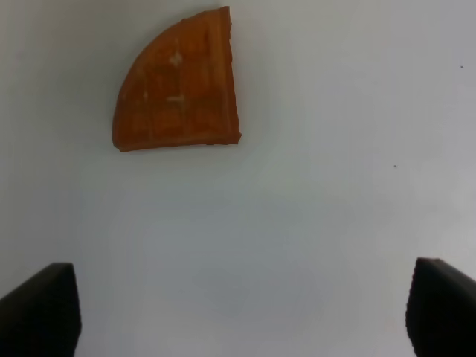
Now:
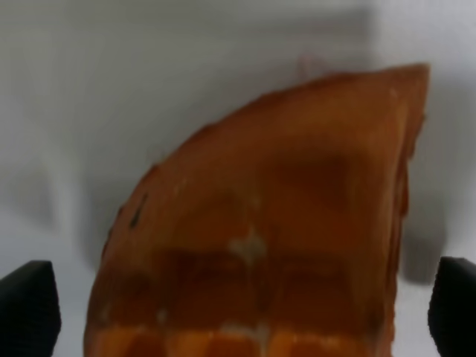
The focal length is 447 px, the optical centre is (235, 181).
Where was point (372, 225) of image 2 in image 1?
[218, 53]
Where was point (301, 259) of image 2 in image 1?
[196, 67]
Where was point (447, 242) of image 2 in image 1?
[265, 97]
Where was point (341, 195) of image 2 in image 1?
[208, 43]
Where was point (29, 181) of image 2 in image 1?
[94, 86]
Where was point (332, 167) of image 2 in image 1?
[204, 33]
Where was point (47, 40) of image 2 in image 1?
[112, 23]
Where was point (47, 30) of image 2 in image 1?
[113, 20]
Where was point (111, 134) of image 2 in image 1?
[132, 60]
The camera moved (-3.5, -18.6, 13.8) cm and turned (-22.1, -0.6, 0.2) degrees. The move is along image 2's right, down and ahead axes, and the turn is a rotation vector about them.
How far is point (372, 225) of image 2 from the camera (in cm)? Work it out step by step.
Match in image 1: (218, 53)
Lens distortion: small
Without the rotation = (218, 53) rotated by (22.1, 0.6, -0.2) degrees = (219, -169)
Disparity in y = -169 - 225 = -394 px
Pixels from centre = -169 - 181 = -350 px
Depth = (focal length * move down - pixels from centre * move ahead) / disparity = (447 * (-18.6) - (-350) * 13.8) / (-394) = (-8314.2 - (-4830)) / (-394) = -3484.2 / (-394) = 8.8 cm
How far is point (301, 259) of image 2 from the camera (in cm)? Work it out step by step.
Match in image 1: (196, 67)
Lens distortion: small
Without the rotation = (196, 67) rotated by (22.1, 0.6, -0.2) degrees = (192, -148)
Disparity in y = -148 - 259 = -407 px
Pixels from centre = -148 - 181 = -329 px
Depth = (focal length * move down - pixels from centre * move ahead) / disparity = (447 * (-18.6) - (-329) * 13.8) / (-407) = (-8314.2 - (-4540.2)) / (-407) = -3774 / (-407) = 9.3 cm
